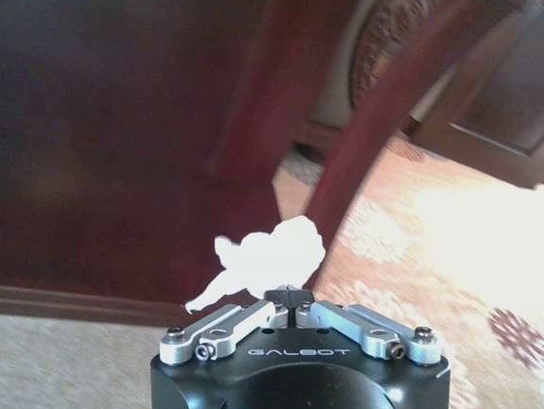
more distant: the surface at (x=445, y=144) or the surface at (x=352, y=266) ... The surface at (x=445, y=144)
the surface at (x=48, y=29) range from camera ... 69.8 cm
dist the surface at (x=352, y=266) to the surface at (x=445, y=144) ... 129.7 cm
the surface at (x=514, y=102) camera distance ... 185.4 cm
